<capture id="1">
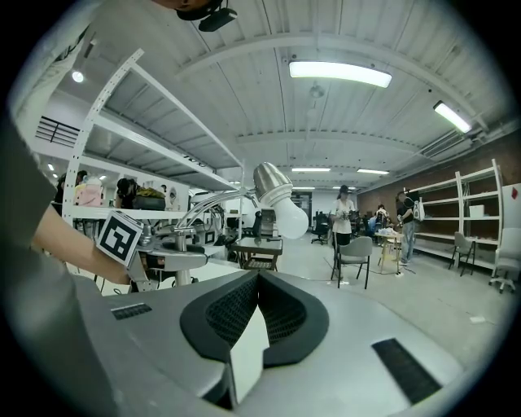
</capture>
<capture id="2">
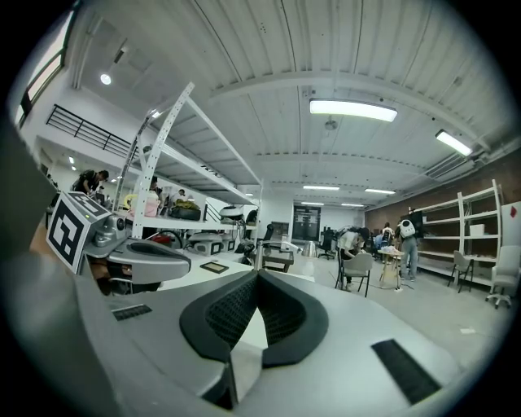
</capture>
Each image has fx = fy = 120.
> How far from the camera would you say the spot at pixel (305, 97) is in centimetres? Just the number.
134
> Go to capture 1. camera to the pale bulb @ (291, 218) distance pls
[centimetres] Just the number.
17
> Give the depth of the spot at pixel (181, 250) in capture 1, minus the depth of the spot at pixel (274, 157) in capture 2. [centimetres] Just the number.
-276
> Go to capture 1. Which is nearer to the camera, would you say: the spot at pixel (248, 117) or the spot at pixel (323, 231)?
spot at pixel (248, 117)
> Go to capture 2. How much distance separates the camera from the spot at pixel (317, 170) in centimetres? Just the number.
339
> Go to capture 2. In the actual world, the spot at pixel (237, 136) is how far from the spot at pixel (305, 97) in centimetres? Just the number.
155
